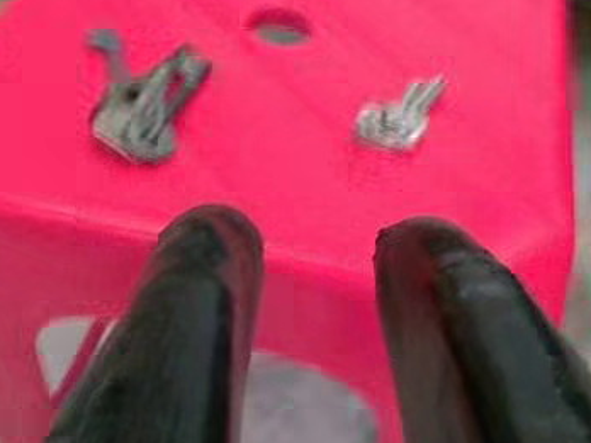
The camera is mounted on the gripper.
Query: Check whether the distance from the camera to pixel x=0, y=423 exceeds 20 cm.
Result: yes
